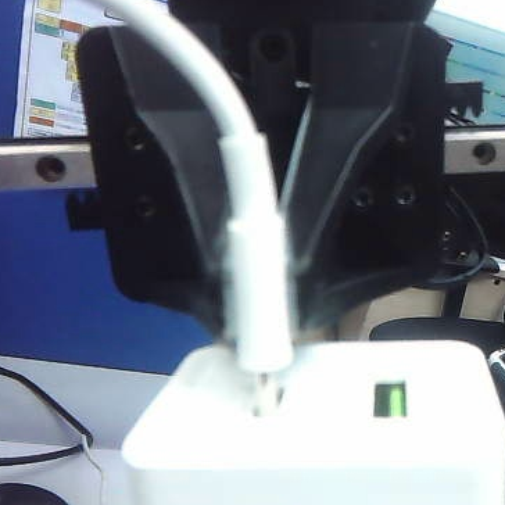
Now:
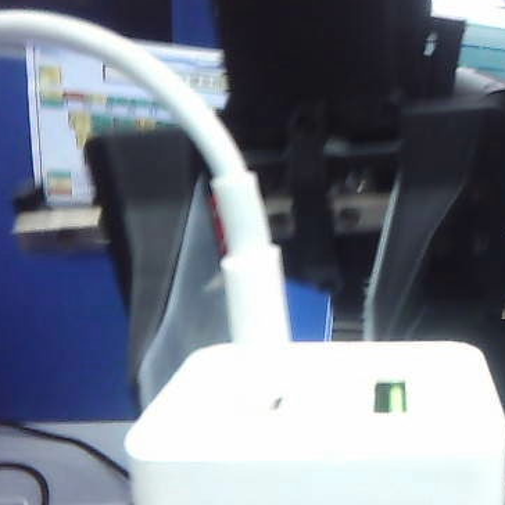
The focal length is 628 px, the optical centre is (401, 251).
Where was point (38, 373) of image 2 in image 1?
out of view
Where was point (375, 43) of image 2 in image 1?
moved
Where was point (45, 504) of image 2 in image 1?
out of view
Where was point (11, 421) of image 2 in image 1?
out of view
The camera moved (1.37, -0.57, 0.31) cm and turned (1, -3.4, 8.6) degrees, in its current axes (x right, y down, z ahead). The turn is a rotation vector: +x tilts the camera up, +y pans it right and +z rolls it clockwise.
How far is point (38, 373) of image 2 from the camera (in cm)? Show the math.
Match in image 1: out of view, so can't triangulate
Depth ≈ 73.3 cm
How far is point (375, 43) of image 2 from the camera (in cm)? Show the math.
Match in image 1: it moved, so can't triangulate
Depth ≈ 17.7 cm
